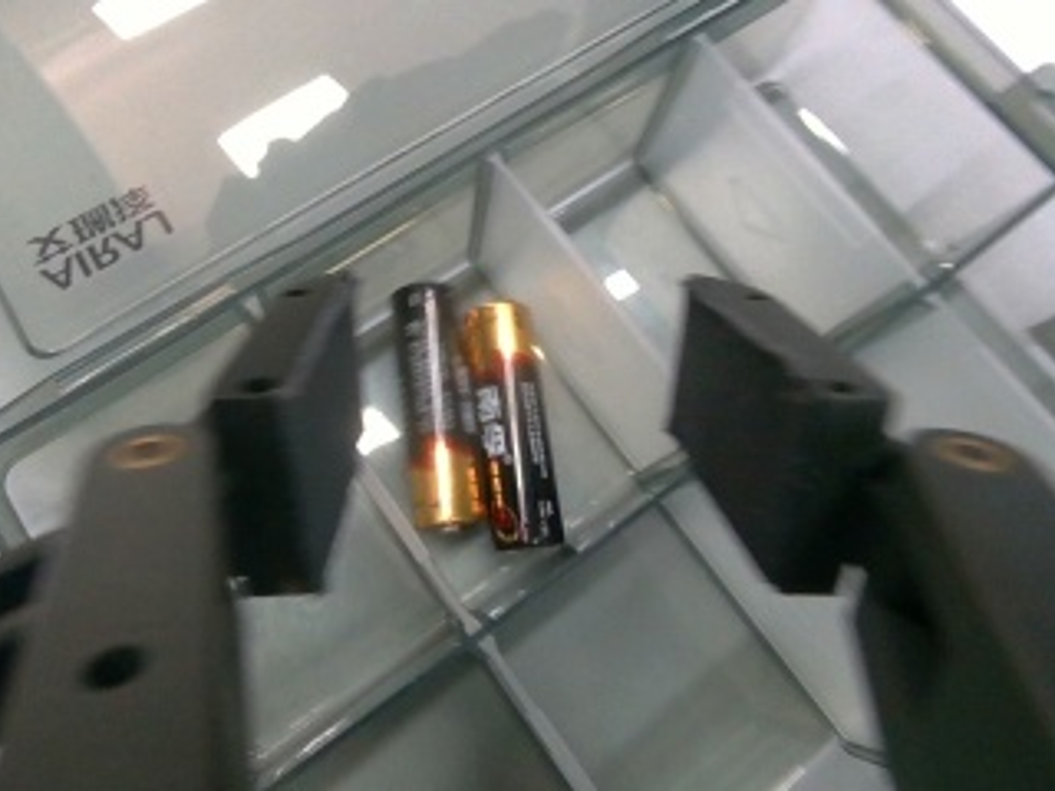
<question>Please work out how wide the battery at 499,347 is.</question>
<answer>1.3 centimeters</answer>
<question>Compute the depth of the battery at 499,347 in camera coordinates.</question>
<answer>14.0 centimeters</answer>
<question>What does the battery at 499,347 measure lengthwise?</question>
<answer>4.7 centimeters</answer>
